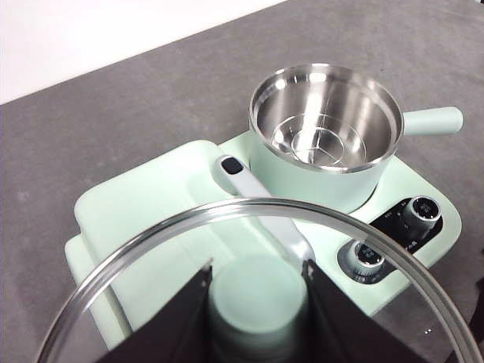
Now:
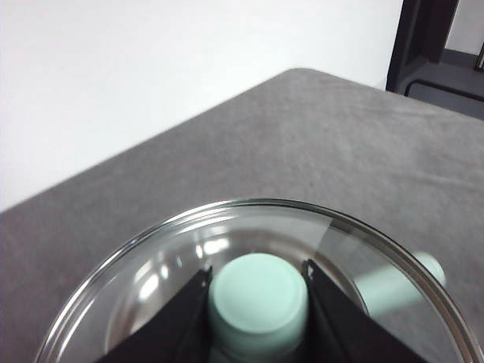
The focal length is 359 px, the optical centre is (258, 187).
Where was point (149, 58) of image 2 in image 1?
out of view
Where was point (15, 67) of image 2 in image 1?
out of view
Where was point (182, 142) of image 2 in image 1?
[278, 20]
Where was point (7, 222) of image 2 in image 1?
[148, 60]
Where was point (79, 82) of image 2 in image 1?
out of view
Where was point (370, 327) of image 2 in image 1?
on the gripper
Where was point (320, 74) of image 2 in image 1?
out of view
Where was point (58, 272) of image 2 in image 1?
[188, 98]
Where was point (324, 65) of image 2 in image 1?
out of view
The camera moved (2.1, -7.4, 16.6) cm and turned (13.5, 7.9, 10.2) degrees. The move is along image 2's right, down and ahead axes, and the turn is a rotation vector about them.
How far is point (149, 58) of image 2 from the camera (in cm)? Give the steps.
In image 1: out of view, so can't triangulate
Depth by eye ≈ 57.1 cm
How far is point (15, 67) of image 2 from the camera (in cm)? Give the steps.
In image 1: out of view, so can't triangulate
Depth by eye ≈ 43.5 cm
